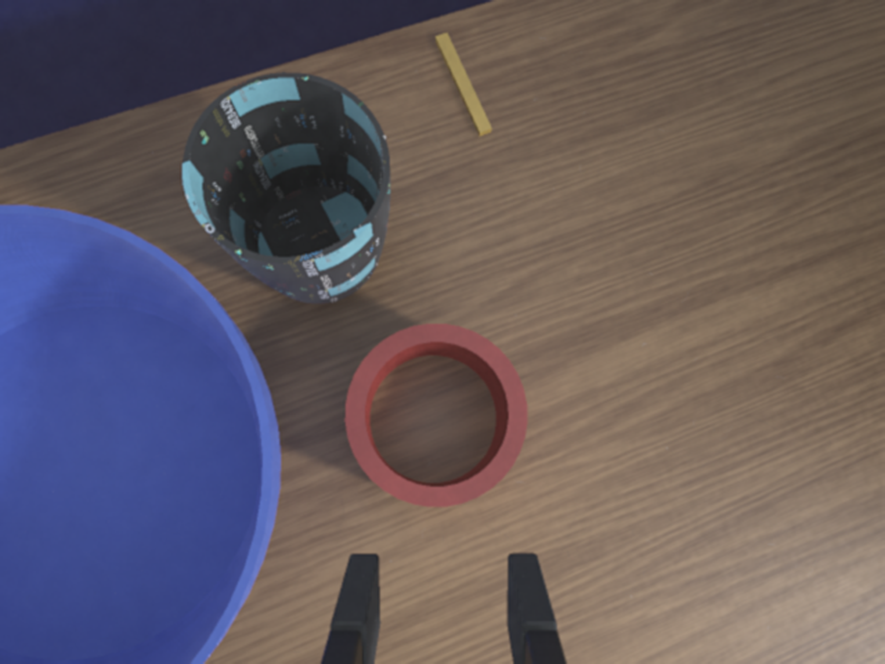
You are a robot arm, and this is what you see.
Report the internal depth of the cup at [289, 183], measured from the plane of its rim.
About 10.5 centimetres.
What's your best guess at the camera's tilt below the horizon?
About 79°.
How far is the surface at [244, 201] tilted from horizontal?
About 84°.
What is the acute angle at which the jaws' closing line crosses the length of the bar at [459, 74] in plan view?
About 67°.
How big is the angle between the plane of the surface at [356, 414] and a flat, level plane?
About 0°.
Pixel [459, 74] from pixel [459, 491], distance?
About 27.0 centimetres.
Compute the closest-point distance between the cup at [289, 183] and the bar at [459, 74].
About 8.7 centimetres.
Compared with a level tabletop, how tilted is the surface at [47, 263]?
About 75°.
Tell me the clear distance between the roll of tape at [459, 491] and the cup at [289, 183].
About 3.7 centimetres.
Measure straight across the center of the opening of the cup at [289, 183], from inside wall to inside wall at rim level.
About 8.8 centimetres.
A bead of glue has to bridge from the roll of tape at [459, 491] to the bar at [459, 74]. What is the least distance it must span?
About 13.9 centimetres.
